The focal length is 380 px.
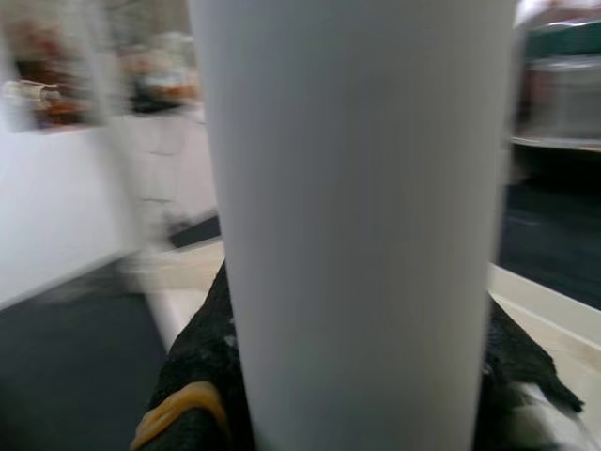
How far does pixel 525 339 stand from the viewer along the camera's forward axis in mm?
68

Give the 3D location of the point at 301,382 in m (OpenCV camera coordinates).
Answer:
(0.000, 0.025, 0.058)

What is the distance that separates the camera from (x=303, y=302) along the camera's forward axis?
0.056 meters

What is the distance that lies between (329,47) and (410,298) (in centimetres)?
3.6

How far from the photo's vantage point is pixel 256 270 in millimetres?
59

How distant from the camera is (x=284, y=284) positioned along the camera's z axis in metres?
0.057

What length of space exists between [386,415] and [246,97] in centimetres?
5.3

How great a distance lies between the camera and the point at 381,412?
2.35 inches

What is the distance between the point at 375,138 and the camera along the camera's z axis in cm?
4.7

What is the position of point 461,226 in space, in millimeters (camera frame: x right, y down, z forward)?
(23, 1, 54)

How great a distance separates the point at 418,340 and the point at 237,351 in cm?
2.9

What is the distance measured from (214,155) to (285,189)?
0.015 meters

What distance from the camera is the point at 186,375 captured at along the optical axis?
0.201 ft

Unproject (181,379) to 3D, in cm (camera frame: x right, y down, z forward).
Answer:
(-2.0, 2.6, 6.1)

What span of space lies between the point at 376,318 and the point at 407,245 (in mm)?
12

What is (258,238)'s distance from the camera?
57 millimetres

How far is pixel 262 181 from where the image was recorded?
53mm
